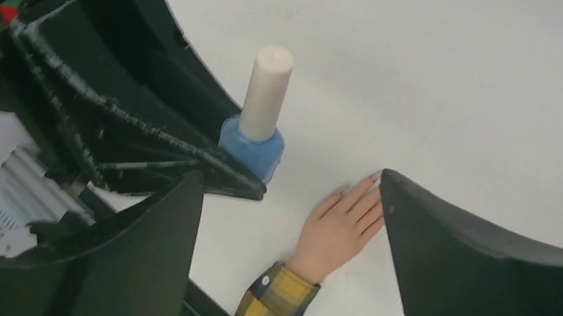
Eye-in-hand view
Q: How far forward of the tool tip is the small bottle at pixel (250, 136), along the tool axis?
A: 1.0 in ahead.
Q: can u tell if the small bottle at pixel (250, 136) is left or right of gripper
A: My answer: left.
